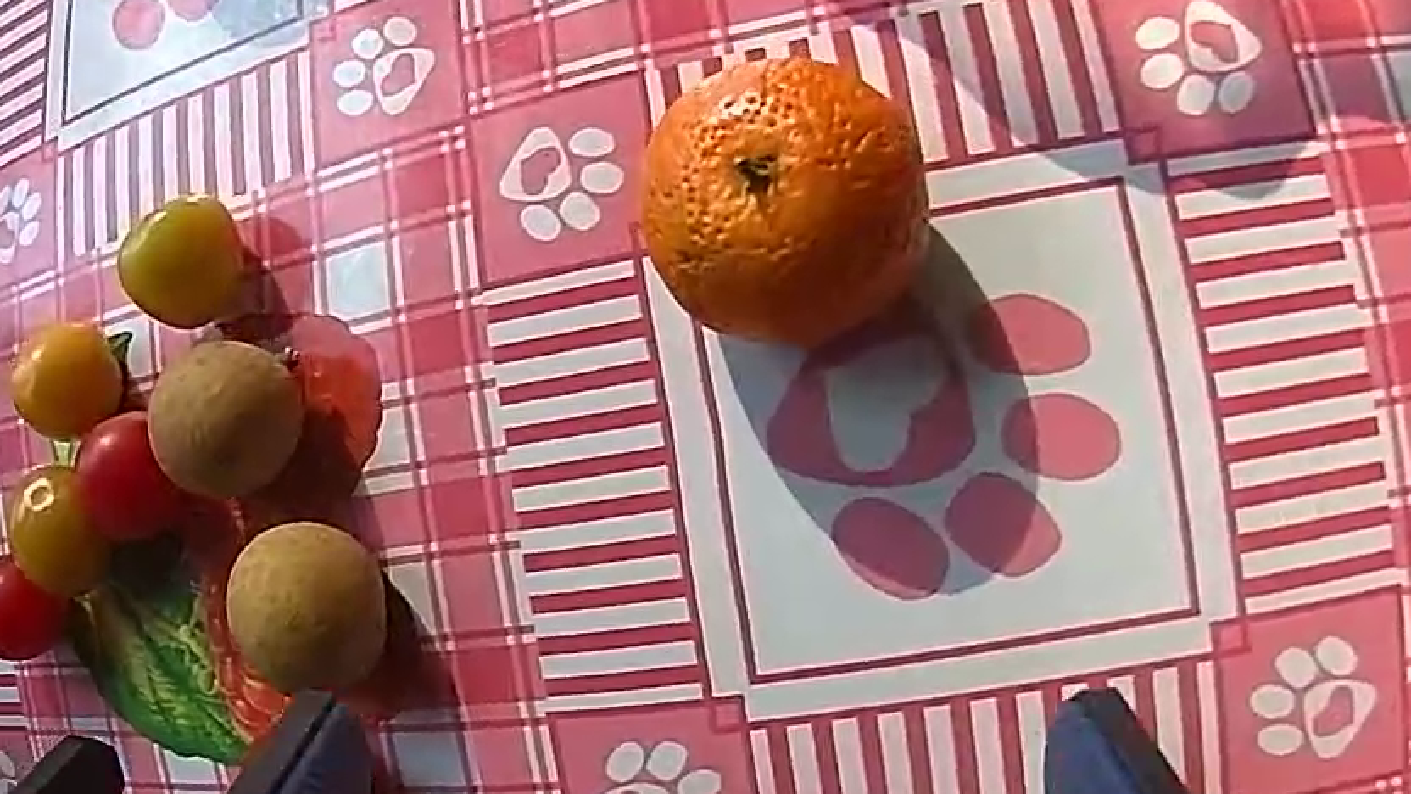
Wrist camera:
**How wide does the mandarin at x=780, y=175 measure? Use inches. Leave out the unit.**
1.3

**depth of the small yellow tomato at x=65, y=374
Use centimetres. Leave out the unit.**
15.9

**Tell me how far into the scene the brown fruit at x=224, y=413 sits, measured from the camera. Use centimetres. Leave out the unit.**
14.3

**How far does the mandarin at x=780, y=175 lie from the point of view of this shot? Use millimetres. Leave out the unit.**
115

